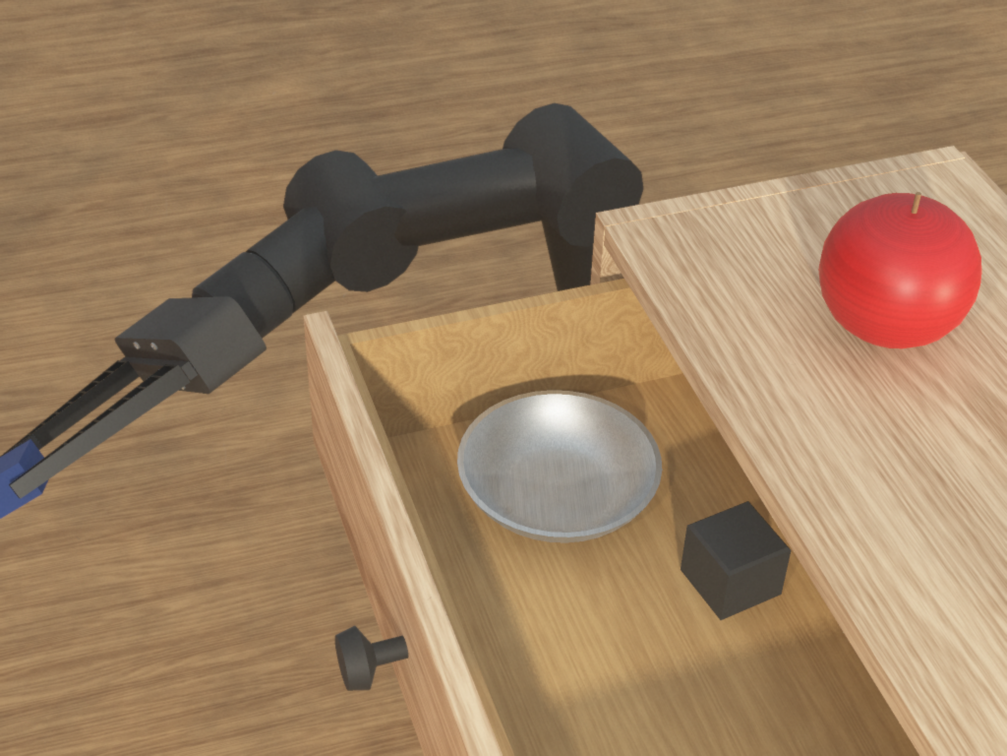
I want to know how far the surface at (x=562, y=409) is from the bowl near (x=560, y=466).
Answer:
About 0.031 metres
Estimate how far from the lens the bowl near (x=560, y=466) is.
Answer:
About 0.809 metres
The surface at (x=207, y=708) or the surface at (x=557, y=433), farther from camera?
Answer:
The surface at (x=207, y=708)
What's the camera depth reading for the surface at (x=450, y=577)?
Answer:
About 0.758 metres
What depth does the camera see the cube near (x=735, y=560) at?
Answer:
About 0.724 metres
